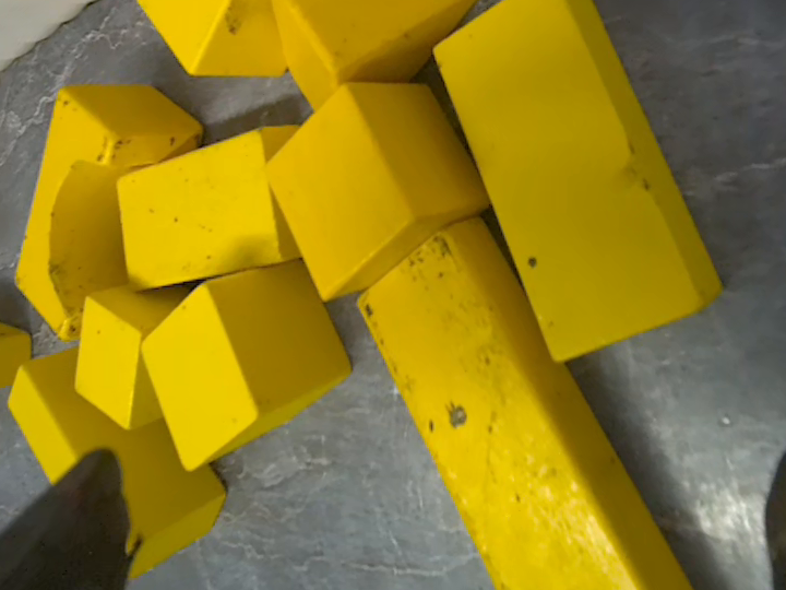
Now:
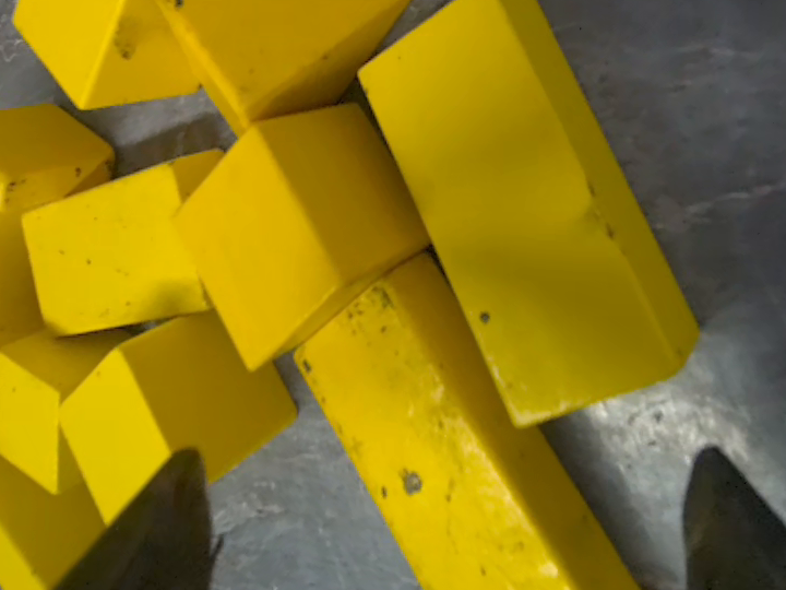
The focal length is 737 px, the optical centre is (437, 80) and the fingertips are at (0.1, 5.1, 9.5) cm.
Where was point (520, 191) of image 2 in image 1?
[570, 147]
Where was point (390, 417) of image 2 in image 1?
[441, 355]
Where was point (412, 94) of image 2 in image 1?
[480, 66]
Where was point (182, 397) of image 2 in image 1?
[258, 333]
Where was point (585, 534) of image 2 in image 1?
[611, 472]
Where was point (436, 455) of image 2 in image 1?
[481, 389]
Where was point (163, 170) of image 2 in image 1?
[251, 136]
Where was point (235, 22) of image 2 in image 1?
[332, 0]
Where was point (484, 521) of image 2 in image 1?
[521, 450]
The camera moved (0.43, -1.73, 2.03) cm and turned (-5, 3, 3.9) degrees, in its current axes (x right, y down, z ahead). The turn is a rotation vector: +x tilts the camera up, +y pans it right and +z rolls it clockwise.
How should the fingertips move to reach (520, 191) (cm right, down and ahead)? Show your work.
In image 1: (570, 147)
Lens distortion: small
Corrected for the turn = (570, 147) rotated by (5, -3, -3.9) degrees = (532, 74)
Shift in y = 74 - 191 = -117 px
Pixels from centre = 74 - 80 = -6 px
Depth = (focal length * move down - pixels from centre * move ahead) / shift = (737 * (-1.73) - (-6) * 2.03) / (-117) = (-1275.01 - (-12.18)) / (-117) = -1262.83 / (-117) = 10.8 cm
Right of the camera = (x - centre x) * depth / focal length = (520 - 437) * 10.8 / 737 = 1.2 cm
Down from the camera = (y - centre y) * depth / focal length = (191 - 80) * 10.8 / 737 = 1.6 cm
Offset = (right, down, depth) - fingertips = (1.2, 1.6, 10.8) - (0.1, 5.1, 9.5) = (1.1, -3.5, 1.3) cm
Between the fingers? no
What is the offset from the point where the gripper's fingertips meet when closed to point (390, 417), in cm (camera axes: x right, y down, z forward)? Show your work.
In image 1: (441, 355)
Lens distortion: small
Corrected for the turn = (441, 355) rotated by (5, -3, -3.9) degrees = (419, 284)
Shift in y = 284 - 417 = -133 px
Pixels from centre = 284 - 80 = 204 px
Depth = (focal length * move down - pixels from centre * move ahead) / shift = (737 * (-1.73) - 204 * 2.03) / (-133) = (-1275.01 - 414.12) / (-133) = -1689.13 / (-133) = 12.7 cm
Right of the camera: about -0.8 cm
Down from the camera: about 5.4 cm
Offset = (right, down, depth) - fingertips = (-0.8, 5.4, 12.7) - (0.1, 5.1, 9.5) = (-0.9, 0.3, 3.2) cm
Between the fingers? no
